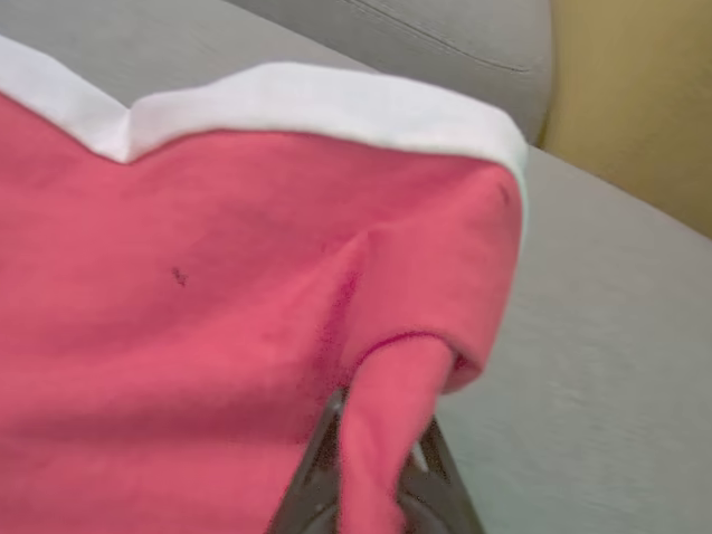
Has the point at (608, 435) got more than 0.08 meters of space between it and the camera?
Yes

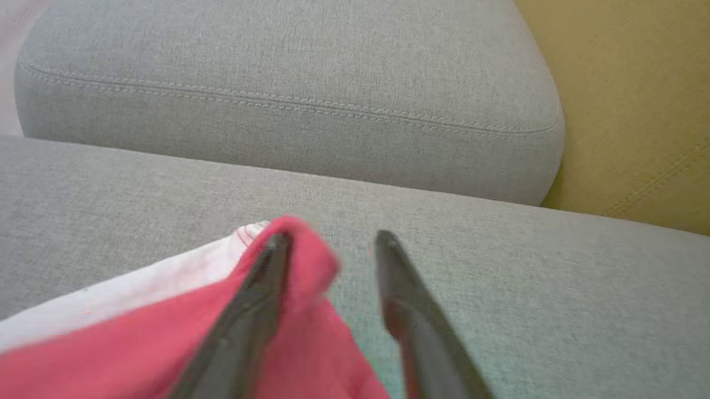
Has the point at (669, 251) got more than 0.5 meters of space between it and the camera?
No

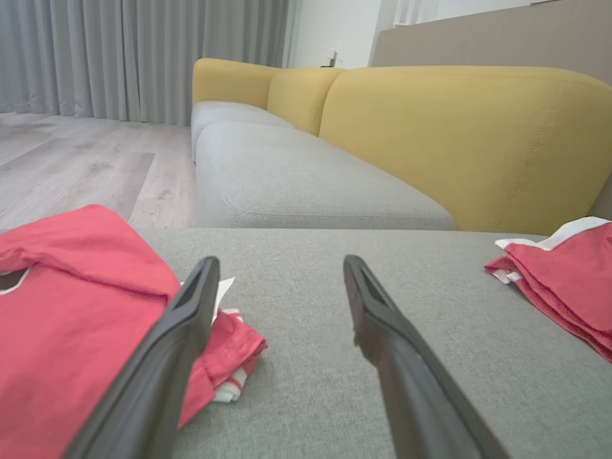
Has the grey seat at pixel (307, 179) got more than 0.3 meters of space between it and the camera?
Yes

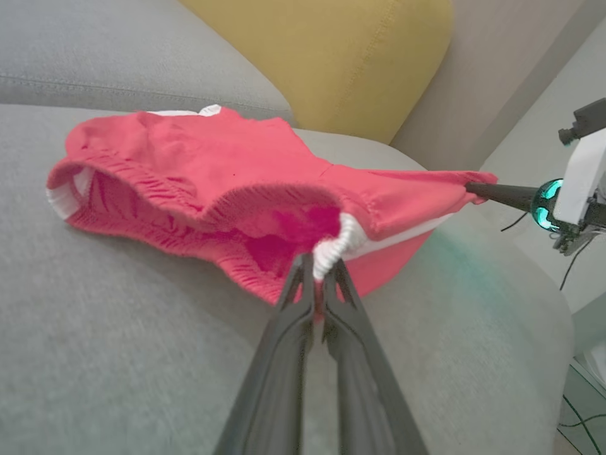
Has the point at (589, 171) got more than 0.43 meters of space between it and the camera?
No

